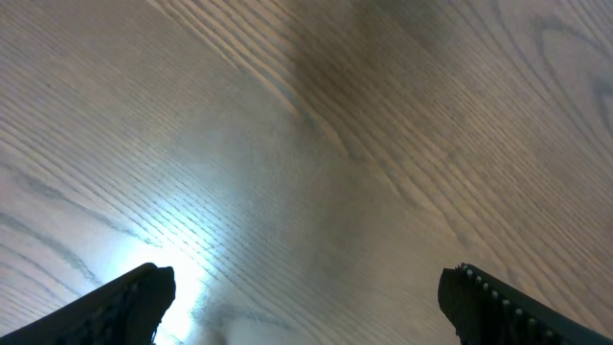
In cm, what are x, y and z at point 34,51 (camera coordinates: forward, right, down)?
(27.3, -24.3, -10.8)

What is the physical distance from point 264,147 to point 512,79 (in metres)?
0.291

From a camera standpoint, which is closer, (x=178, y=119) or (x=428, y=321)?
(x=178, y=119)

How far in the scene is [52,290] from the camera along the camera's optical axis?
0.290 m

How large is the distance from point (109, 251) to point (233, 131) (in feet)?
0.539

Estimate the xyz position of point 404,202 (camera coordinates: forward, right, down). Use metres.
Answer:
(0.341, 0.105, 0.032)

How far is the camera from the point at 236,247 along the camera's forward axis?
31.4 cm

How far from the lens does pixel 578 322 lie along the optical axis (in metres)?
0.392

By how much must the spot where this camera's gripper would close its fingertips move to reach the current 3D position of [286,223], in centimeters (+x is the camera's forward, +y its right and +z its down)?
(22.5, -2.2, 1.8)

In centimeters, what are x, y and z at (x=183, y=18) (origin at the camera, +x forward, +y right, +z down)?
(29.0, -11.8, -14.5)

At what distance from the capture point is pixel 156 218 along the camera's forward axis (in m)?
0.300

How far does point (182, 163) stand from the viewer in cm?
30.0

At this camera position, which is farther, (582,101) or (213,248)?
(582,101)

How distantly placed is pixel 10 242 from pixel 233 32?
0.283 meters

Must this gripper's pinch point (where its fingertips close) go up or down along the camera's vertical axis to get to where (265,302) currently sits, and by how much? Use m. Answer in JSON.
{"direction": "down", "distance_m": 0.101}

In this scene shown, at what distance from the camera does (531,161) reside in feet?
1.191

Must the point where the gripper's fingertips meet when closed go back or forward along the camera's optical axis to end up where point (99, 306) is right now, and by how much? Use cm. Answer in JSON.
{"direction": "back", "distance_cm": 2.5}

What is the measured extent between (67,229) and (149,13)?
0.706 ft

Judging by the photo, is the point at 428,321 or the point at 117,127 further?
the point at 428,321

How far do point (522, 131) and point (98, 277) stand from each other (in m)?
0.478

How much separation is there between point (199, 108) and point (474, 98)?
294mm

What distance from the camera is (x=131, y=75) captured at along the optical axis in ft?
0.941

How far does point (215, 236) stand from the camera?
0.310 m

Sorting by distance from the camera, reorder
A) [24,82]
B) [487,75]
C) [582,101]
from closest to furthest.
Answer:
[24,82] → [487,75] → [582,101]

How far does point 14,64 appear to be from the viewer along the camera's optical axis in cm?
27.1

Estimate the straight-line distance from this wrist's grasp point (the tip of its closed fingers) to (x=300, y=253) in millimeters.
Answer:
236

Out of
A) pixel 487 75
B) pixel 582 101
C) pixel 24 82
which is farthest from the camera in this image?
pixel 582 101
